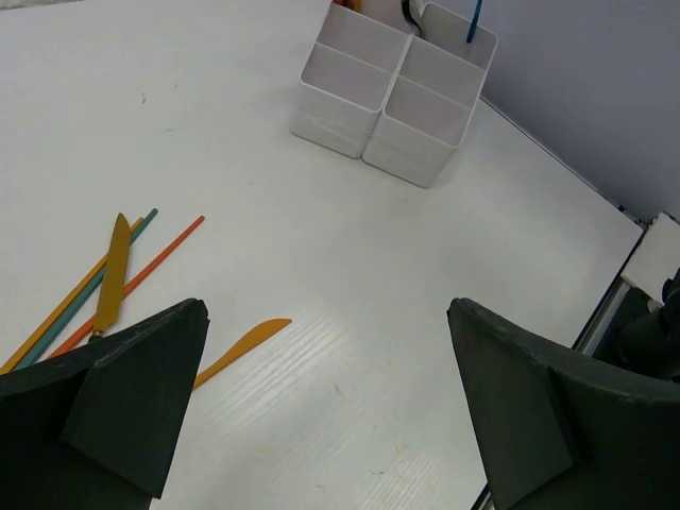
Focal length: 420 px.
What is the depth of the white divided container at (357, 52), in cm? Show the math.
Actual span ≈ 9.3 cm
Edges: (306, 65), (384, 98)
Span in the image = √((384 − 306)² + (98 − 65)²) = 85 px
Depth = focal length × actual span / span in the image = 420 × 9.3 / 85 = 46.0 cm
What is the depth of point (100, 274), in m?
0.329
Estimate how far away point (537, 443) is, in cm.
8.3
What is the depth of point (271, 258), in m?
0.386
